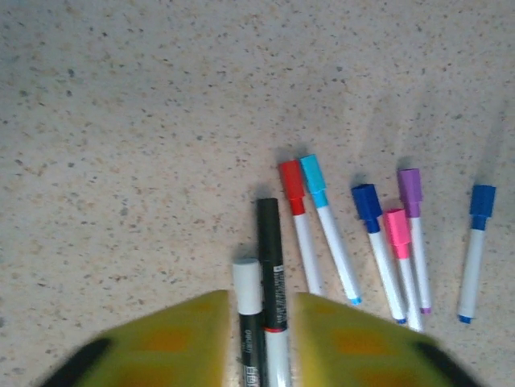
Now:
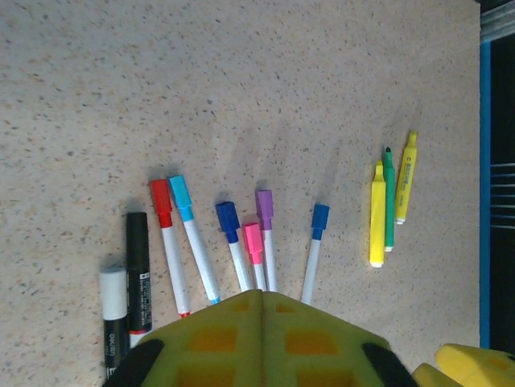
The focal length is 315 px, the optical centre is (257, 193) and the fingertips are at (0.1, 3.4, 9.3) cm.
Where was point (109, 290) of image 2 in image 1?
[243, 283]
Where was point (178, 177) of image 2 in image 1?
[309, 158]
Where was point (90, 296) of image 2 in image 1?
[224, 288]
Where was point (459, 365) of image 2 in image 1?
out of view
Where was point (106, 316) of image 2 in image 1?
[241, 310]
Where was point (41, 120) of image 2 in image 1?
[172, 105]
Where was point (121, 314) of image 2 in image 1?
[256, 310]
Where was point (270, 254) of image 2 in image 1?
[419, 247]
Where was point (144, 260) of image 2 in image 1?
[277, 252]
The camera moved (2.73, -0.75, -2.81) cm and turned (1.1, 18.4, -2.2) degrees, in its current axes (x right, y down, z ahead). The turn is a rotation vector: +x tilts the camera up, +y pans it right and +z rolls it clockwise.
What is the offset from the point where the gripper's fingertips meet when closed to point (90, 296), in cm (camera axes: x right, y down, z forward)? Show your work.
Match in image 1: (224, 288)
Lens distortion: small, but the shift is too small to rely on once the turn is undone
Depth ≈ 20.8 cm
Right of the camera ≈ -11.2 cm
Down from the camera ≈ 6.9 cm
Offset = (right, down, depth) - fingertips = (-11.2, 6.9, 20.8) - (0.1, 3.4, 9.3) = (-11.3, 3.5, 11.5) cm
Between the fingers? no
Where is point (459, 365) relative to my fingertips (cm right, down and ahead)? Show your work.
Match in image 1: out of view, so can't triangulate
Depth ≈ 19.1 cm
Right of the camera ≈ 12.5 cm
Down from the camera ≈ 10.6 cm
Offset = (right, down, depth) - fingertips = (12.5, 10.6, 19.1) - (0.1, 3.4, 9.3) = (12.4, 7.2, 9.8) cm
Between the fingers? no
